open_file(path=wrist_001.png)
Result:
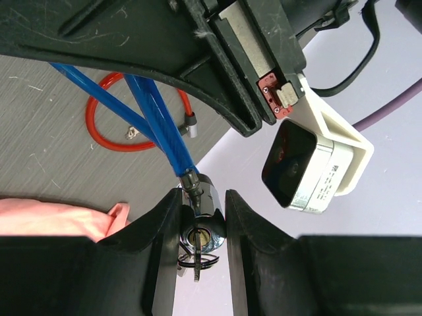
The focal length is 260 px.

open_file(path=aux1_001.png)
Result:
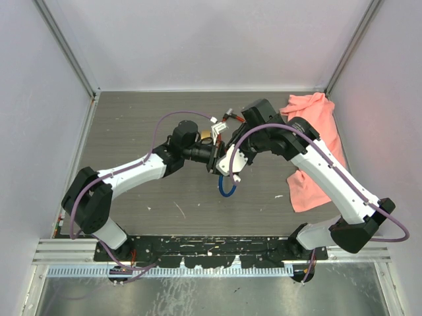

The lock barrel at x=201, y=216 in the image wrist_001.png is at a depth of 126 mm.
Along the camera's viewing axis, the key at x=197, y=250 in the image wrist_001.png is 123 mm out.
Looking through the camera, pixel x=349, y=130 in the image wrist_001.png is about 115 mm away.
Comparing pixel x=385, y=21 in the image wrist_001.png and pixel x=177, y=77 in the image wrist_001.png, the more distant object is pixel x=385, y=21 in the image wrist_001.png.
